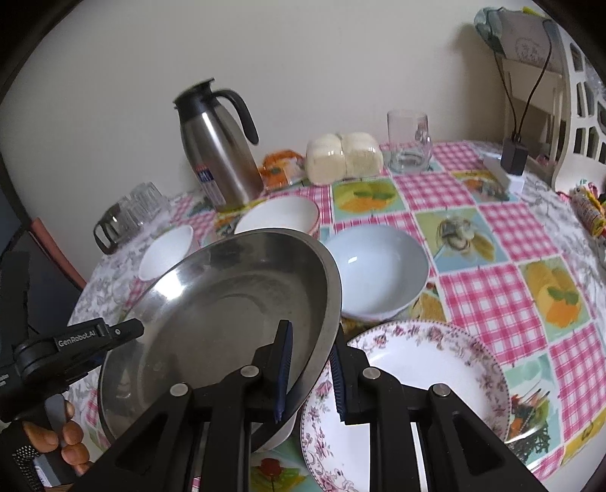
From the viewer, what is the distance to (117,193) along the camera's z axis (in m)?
0.632

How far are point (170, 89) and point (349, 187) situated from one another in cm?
56.1

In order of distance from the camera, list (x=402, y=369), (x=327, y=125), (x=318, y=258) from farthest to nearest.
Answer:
(x=327, y=125) → (x=402, y=369) → (x=318, y=258)

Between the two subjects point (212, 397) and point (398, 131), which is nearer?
point (212, 397)

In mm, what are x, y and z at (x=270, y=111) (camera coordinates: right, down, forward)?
(-90, -390, 483)

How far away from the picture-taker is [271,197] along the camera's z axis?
17.85 inches

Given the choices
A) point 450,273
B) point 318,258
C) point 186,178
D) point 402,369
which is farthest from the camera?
point 186,178

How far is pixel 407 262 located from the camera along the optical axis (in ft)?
0.761

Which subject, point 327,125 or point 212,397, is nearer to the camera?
point 212,397

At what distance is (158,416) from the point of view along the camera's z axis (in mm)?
50

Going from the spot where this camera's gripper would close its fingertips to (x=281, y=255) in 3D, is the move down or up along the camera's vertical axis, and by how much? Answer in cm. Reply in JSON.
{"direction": "up", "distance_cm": 4.6}

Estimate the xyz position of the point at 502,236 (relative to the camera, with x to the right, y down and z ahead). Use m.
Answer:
(0.286, -0.045, 0.250)

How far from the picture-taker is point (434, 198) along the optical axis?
331mm

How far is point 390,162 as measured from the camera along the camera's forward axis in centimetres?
42.8

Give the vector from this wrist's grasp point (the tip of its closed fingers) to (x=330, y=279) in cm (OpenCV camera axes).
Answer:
(1.2, -2.9, 0.2)

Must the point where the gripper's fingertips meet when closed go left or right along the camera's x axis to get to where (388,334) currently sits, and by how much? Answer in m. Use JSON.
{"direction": "right", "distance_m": 0.073}

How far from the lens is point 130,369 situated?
0.160m

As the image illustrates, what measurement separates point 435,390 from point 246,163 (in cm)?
47.1

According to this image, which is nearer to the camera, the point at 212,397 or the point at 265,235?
the point at 212,397

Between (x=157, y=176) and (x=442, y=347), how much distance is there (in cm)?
83.1

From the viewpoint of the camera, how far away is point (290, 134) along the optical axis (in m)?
0.531

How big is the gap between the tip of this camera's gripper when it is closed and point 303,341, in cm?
2.0

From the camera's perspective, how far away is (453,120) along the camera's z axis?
0.452 m

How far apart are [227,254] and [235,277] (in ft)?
0.089

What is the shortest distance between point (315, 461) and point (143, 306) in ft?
0.731

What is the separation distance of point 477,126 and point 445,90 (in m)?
0.150

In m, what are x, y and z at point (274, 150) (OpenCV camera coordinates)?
(-0.087, -0.310, 0.561)
